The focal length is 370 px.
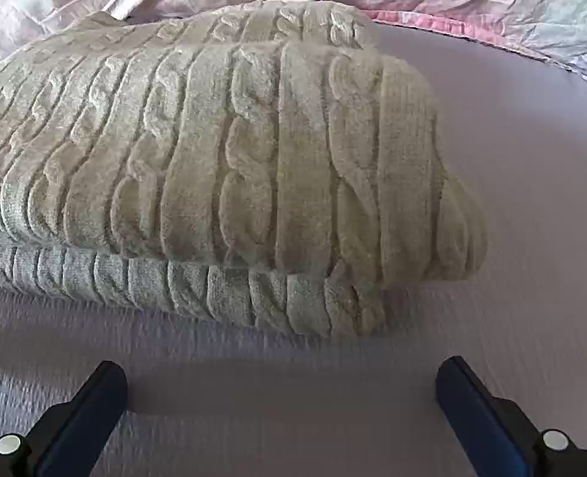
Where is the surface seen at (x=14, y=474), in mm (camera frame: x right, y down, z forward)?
(-56, 47, 46)

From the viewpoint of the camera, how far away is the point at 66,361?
0.361ft

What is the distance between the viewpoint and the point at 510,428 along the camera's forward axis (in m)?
0.067

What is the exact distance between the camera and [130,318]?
120mm

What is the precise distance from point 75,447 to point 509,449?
0.102m

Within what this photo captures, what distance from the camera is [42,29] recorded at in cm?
24.8

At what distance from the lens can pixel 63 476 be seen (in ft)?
0.190

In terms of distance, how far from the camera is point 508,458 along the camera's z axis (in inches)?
2.44

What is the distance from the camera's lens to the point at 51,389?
104 mm

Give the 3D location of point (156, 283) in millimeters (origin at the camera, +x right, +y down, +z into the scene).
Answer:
(-41, 13, 106)

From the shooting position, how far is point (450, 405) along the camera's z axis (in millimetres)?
98

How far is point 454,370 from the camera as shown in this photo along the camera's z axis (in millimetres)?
98

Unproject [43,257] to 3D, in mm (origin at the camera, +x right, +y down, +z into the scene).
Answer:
(-87, 6, 108)
